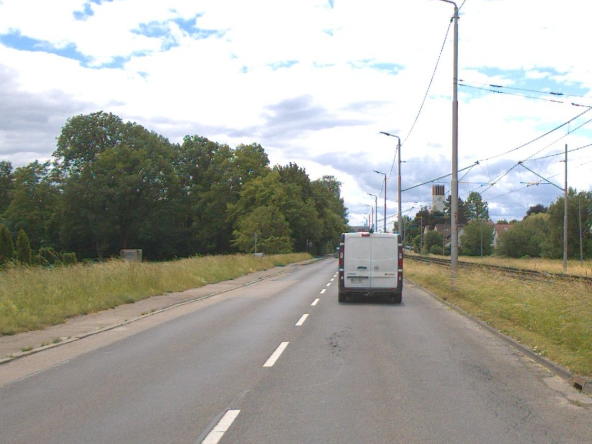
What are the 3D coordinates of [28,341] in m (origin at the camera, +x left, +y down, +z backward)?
(4.52, 1.94, -14.84)

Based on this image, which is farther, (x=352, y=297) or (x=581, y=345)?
(x=352, y=297)

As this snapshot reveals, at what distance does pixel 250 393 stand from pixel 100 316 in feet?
38.8

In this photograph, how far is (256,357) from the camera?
1222cm

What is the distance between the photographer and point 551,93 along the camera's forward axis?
86.3 ft

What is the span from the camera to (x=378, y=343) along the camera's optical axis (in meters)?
13.9

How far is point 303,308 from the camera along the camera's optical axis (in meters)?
21.8

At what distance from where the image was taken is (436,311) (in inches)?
838

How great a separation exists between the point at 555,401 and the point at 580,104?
1944cm

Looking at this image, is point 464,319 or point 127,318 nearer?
point 464,319

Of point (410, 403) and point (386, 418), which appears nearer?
point (386, 418)

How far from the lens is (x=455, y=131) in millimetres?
26396

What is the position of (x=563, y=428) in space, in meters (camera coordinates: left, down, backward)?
(-2.34, 1.73, -7.24)

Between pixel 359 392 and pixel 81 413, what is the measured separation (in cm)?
288

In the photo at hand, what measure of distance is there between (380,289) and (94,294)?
7563 mm

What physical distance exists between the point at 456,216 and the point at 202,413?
19142mm

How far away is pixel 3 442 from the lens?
7.12 metres

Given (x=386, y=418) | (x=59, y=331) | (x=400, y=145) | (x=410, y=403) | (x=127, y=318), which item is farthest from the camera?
(x=400, y=145)

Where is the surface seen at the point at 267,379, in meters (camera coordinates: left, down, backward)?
(0.33, 1.76, -10.00)

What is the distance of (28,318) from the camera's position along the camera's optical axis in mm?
16899

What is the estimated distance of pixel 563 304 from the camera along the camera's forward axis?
40.1 feet

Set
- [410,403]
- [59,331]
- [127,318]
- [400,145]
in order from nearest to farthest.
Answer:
[410,403] → [59,331] → [127,318] → [400,145]

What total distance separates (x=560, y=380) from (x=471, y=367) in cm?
138
